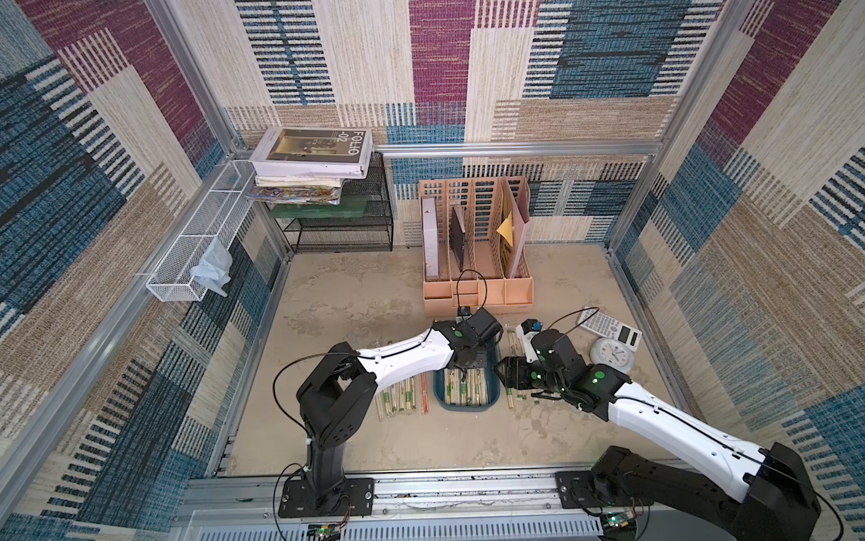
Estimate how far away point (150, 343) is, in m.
0.68
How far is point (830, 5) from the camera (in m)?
0.57
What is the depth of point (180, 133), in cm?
77.8
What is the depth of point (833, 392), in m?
0.58
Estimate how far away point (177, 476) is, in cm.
74.3
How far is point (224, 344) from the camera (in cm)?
90.9
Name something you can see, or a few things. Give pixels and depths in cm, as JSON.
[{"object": "pink desktop file organizer", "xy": [473, 255], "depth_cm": 119.1}, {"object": "stack of colourful magazines", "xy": [294, 190], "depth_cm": 83.9}, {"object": "crumpled white tissue", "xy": [211, 272], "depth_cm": 67.3}, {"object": "large white book", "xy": [320, 152], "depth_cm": 85.0}, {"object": "white box in organizer", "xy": [429, 206], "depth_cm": 107.6}, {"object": "black wire mesh shelf", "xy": [373, 232], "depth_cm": 122.1}]
